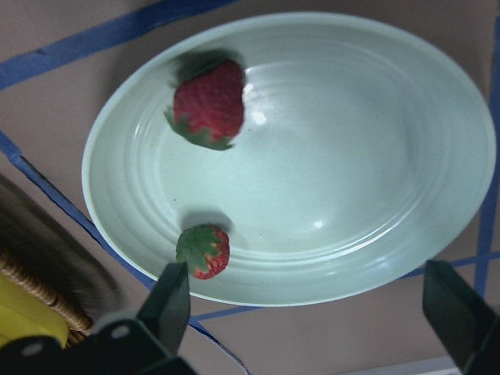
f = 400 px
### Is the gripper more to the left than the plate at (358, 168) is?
Yep.

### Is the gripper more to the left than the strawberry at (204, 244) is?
Nope.

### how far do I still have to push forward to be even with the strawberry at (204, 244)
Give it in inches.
2.3 in.

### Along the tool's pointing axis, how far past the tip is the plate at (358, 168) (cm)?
5.7 cm.

